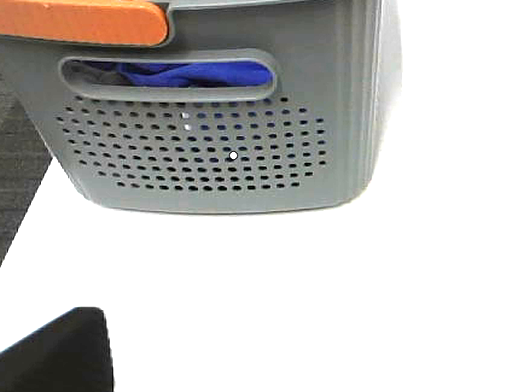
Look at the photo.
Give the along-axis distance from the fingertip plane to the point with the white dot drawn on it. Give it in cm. 27.6 centimetres
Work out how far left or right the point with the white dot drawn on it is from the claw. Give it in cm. 7.3 centimetres to the left
